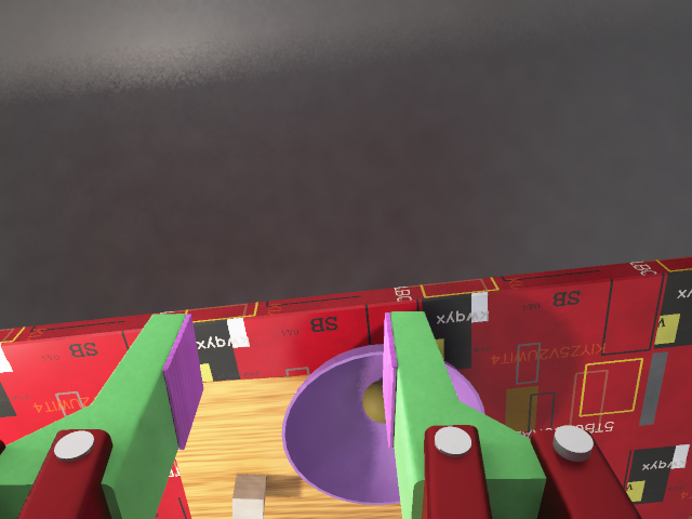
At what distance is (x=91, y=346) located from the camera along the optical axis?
50.9 cm

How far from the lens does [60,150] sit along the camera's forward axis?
1079 mm

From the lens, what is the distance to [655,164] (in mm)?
1143

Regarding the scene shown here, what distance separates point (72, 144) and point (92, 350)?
2.317 feet

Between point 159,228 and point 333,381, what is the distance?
75.9cm

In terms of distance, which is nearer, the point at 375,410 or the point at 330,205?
the point at 375,410

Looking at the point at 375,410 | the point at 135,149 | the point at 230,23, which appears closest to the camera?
the point at 375,410

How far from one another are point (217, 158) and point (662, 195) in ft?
3.055

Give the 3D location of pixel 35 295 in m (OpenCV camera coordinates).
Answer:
(-0.686, 0.080, 1.222)

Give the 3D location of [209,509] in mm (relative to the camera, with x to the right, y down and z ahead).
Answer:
(-151, 277, 612)

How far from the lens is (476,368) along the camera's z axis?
1.769 feet

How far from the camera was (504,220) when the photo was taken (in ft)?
3.890

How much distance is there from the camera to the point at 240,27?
99.2cm

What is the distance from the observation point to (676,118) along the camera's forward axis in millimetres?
1100

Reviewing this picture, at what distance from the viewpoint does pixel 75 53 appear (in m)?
1.000

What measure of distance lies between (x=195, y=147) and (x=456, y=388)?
2.549 feet

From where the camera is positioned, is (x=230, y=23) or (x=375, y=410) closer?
(x=375, y=410)
